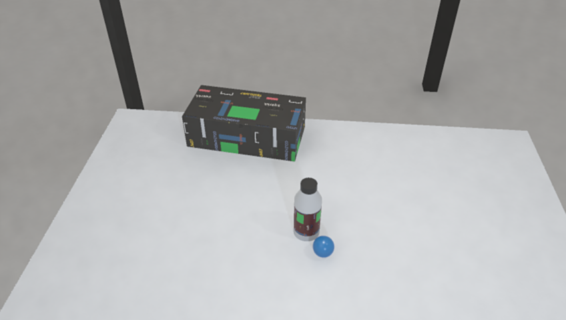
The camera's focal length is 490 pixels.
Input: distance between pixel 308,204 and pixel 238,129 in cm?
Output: 28.6 cm
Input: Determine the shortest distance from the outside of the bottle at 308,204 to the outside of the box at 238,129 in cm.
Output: 17.6 cm
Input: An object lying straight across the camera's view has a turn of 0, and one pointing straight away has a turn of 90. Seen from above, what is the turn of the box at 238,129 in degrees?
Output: 12°
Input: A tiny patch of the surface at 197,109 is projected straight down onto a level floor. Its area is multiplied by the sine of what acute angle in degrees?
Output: 90°
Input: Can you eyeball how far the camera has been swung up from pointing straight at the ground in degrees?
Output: 48°
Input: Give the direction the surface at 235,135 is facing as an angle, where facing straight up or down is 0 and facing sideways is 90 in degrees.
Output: 90°
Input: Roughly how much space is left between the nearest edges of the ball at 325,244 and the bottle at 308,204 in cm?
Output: 1.5 cm
